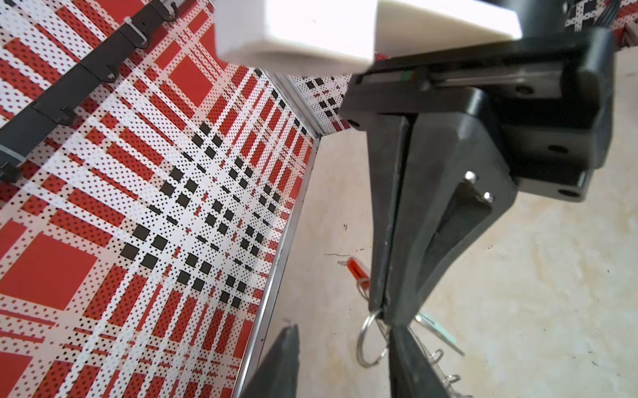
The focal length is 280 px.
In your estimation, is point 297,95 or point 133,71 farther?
point 297,95

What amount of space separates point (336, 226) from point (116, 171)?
1.290ft

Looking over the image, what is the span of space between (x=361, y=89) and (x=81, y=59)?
0.47 metres

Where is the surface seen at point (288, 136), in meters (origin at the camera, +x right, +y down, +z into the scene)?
(-0.082, -0.168, 0.793)

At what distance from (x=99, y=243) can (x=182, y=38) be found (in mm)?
372

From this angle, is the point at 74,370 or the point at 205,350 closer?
the point at 74,370

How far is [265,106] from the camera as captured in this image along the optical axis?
0.73 meters

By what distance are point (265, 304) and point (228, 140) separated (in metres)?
0.35

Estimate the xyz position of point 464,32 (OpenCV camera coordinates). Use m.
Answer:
(0.044, -0.047, 0.078)

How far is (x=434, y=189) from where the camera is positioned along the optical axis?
0.304 ft

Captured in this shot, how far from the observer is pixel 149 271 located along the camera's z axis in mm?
477

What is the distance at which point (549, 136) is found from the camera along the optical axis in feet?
0.29

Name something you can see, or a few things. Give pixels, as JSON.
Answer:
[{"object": "keys", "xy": [442, 334]}]

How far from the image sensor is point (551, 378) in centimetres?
31.0

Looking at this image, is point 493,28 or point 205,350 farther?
point 205,350

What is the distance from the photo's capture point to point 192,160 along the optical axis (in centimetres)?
55.2

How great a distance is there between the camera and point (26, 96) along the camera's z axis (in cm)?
36.6

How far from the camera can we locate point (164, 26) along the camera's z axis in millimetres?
517
